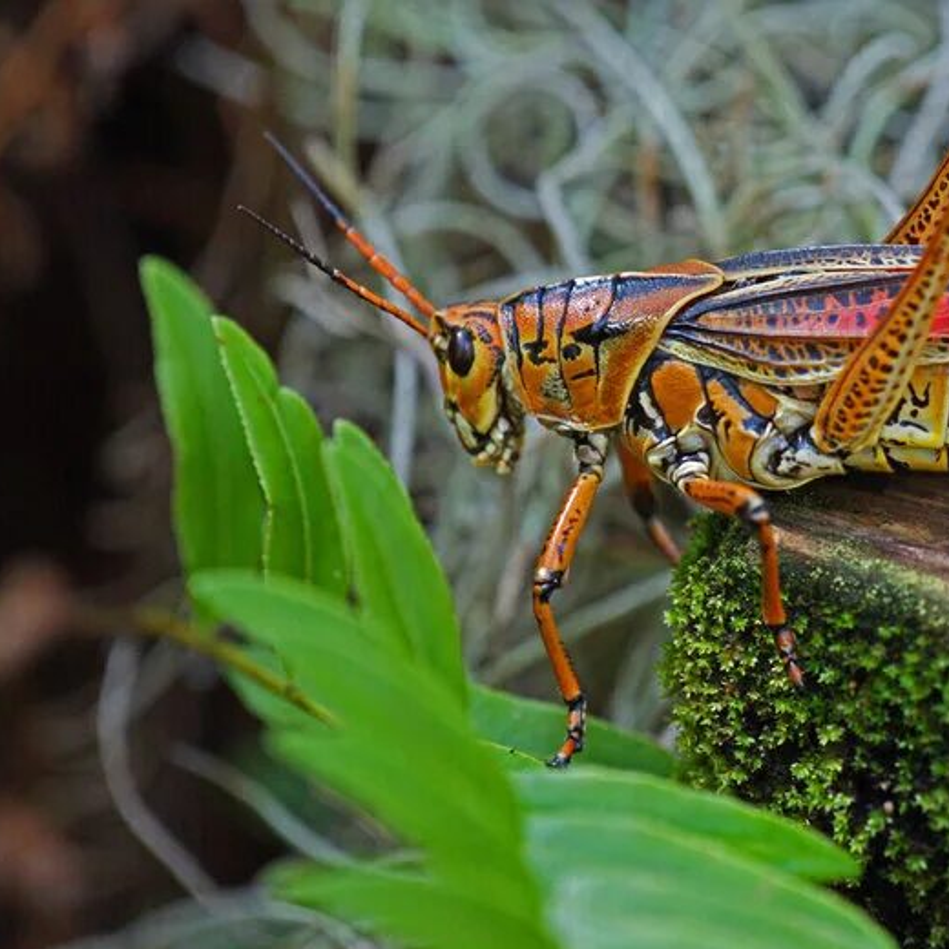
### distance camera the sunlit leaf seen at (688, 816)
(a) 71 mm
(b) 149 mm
(b) 149 mm

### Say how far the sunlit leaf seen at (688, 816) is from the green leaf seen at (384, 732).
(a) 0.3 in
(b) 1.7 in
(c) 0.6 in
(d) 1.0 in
(d) 1.0 in

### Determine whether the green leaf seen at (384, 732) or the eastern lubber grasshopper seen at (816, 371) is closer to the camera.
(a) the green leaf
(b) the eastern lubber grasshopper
(a) the green leaf

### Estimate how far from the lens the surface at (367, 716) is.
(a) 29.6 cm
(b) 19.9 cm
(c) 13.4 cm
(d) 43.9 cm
(c) 13.4 cm

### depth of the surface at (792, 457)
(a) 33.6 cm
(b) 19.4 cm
(b) 19.4 cm

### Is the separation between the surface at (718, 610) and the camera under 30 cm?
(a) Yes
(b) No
(a) Yes

